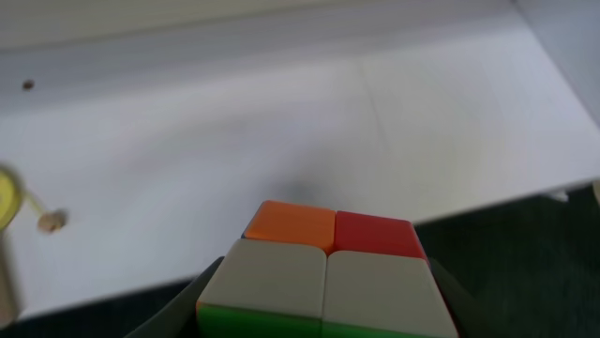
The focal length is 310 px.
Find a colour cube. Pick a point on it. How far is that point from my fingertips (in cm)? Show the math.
Where the fingertips would meet: at (299, 281), depth ≈ 9.7 cm
Colour cube: at (323, 276), depth ≈ 7.3 cm
Ahead = object depth − fingertip depth = 7.3 − 9.7 = -2.4 cm
Right of the fingertips ≈ 0.6 cm
Down from the fingertips ≈ -1.0 cm
Distance = √(ahead² + right² + down²) = √((-2.4)² + 0.6² + (-1.0)²) = 2.7 cm
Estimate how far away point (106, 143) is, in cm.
22.0
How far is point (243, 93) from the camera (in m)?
0.242
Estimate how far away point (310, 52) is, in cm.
26.1
